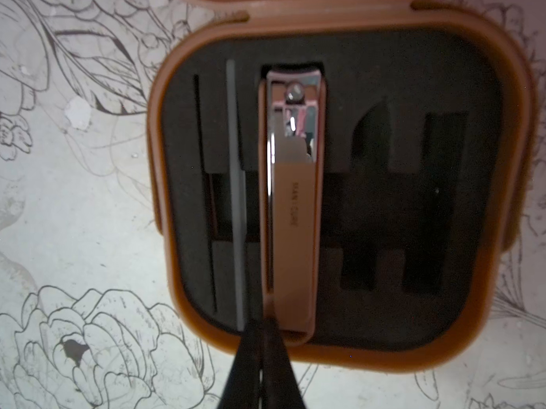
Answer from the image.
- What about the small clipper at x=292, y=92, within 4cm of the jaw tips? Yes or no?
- no
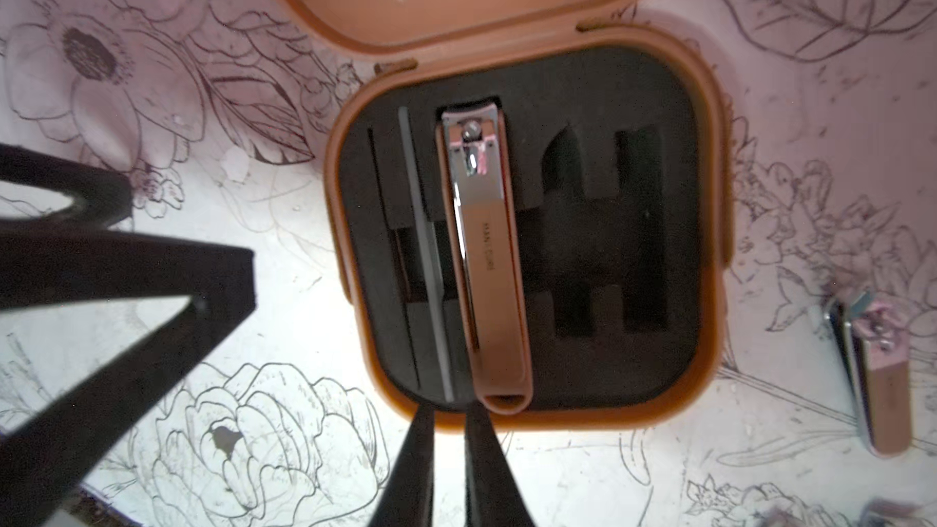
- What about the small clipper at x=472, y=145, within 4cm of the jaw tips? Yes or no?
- no
